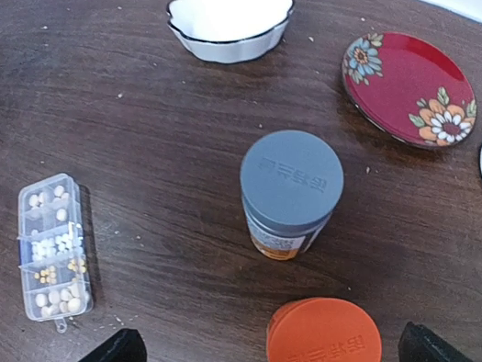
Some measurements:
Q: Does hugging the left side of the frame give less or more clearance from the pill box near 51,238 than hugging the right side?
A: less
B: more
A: A: less
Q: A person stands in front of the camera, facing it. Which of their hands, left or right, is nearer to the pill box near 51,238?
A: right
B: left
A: A: right
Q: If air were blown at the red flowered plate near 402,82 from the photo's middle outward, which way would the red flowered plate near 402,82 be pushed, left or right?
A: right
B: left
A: A: right
